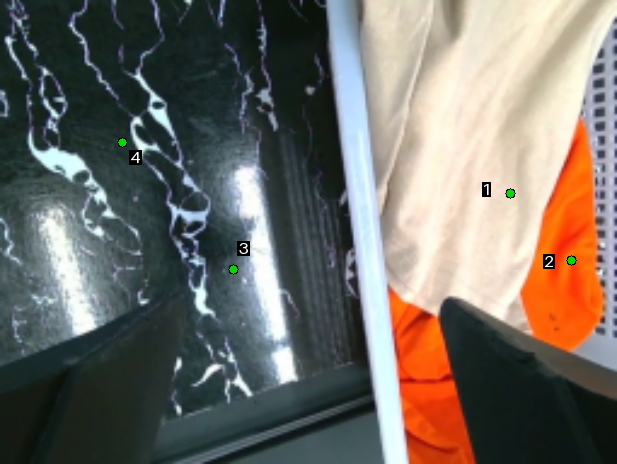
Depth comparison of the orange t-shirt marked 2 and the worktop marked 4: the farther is the orange t-shirt.
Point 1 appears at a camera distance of 11.7 inches.
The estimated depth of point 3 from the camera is 11.7 inches.
